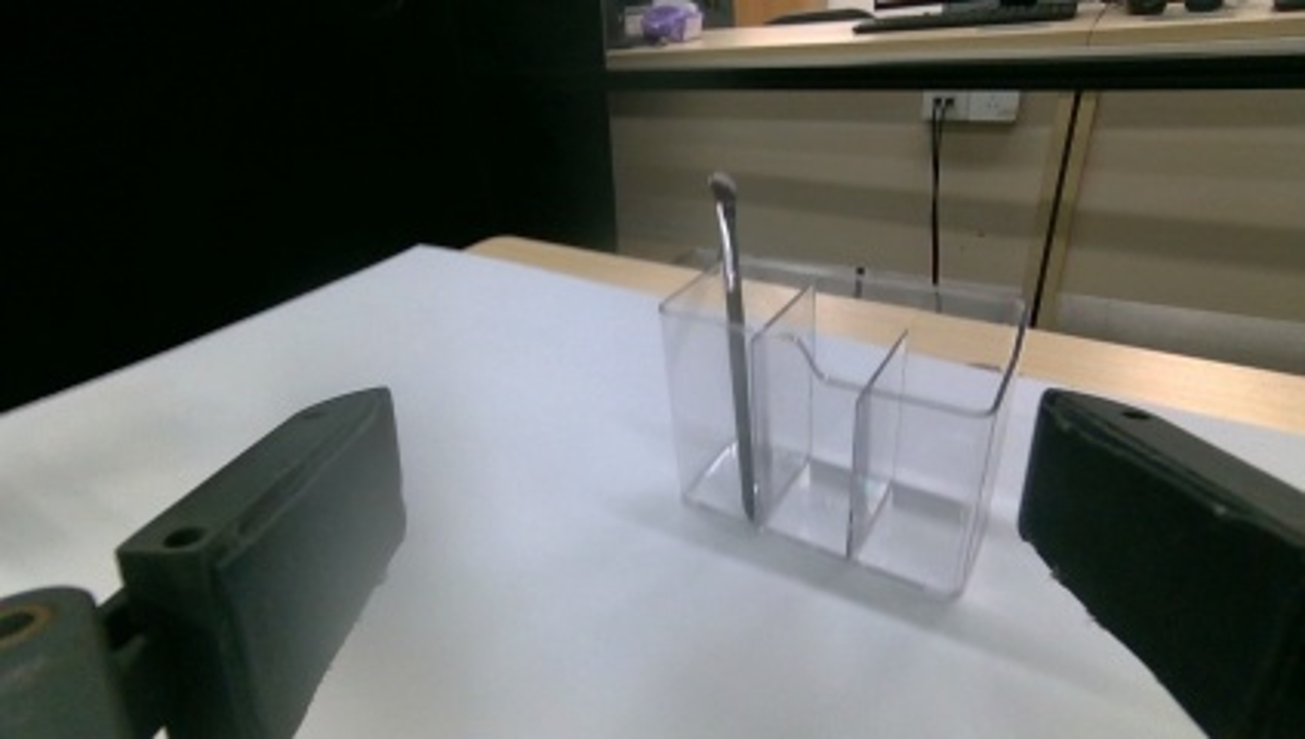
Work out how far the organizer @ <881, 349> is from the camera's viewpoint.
11 in
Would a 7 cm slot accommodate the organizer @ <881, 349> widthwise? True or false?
false
